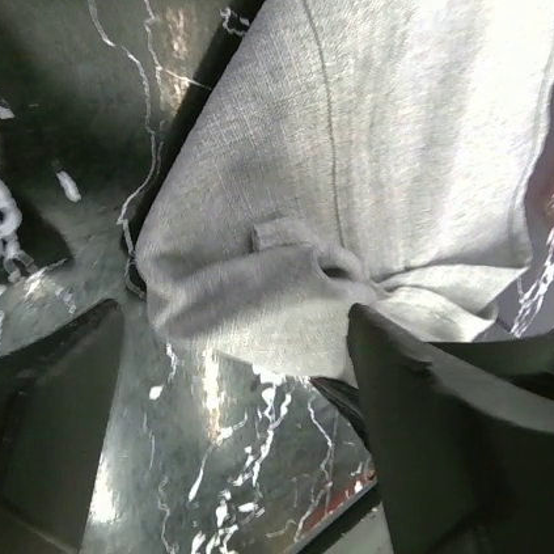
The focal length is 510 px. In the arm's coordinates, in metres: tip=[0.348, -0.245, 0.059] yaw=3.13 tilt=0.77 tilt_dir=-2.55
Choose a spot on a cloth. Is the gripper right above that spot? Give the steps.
Cloth: at (352, 168)
Spot straight below the gripper: (173, 263)
Error right in the image ≈ 0.094 m
Error up in the image ≈ 0.014 m
Image right, in the arm's axes = (cos(yaw), sin(yaw)) = (cos(3.13), sin(3.13)) = (-1.000, 0.012)
Image up, in the arm's axes = (-sin(yaw), cos(yaw)) = (-0.012, -1.000)
Move = error right × image right + error up × image up = 0.094 × (-1.000, 0.012) + 0.014 × (-0.012, -1.000) = (-0.094, -0.013) m
Target = tip + move = (0.348, -0.245) + (-0.094, -0.013) = (0.254, -0.258) m
Length of the move = √((-0.094)² + (-0.013)²) = 0.095 m
Lined up (within 0.02 m)? 0.095 ≥ 0.02, so no
